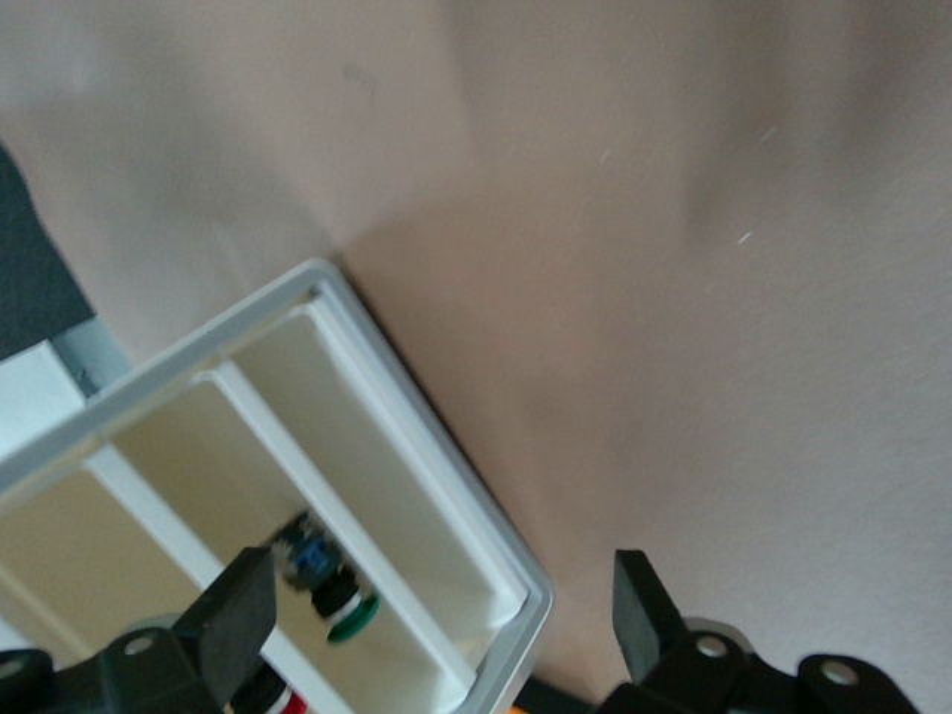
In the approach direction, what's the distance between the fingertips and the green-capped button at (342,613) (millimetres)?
about 178 mm

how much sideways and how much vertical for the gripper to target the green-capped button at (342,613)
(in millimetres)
left: 74 mm, then down: 107 mm

